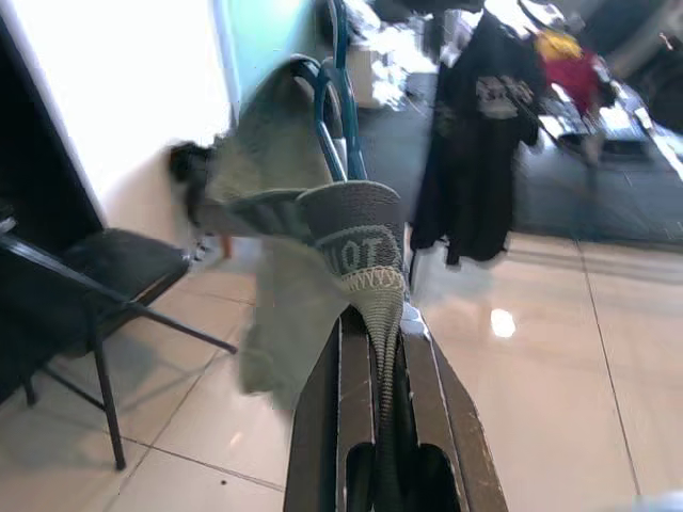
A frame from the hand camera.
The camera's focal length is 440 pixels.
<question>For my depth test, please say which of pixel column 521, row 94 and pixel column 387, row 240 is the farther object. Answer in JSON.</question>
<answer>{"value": "pixel column 521, row 94"}</answer>
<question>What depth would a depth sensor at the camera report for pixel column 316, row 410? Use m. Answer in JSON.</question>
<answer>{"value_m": 0.078}</answer>
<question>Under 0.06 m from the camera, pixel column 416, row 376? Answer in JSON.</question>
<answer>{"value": false}</answer>
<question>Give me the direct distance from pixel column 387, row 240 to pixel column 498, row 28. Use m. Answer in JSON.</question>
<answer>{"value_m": 1.123}</answer>
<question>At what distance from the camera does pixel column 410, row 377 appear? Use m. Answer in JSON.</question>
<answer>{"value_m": 0.073}</answer>
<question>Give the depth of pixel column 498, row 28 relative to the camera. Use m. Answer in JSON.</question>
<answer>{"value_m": 1.017}</answer>
